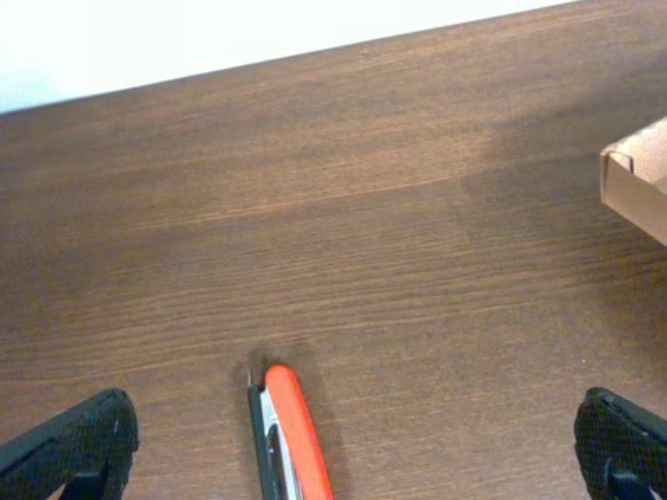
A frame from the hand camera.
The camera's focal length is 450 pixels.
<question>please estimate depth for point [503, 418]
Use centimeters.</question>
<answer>28.1</answer>
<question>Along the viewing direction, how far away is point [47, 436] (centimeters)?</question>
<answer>7.4</answer>
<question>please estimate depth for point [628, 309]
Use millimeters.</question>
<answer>290</answer>
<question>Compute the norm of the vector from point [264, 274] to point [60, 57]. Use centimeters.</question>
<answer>25.7</answer>
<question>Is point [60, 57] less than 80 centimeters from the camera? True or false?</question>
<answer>true</answer>
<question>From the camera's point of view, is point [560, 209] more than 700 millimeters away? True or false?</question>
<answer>false</answer>
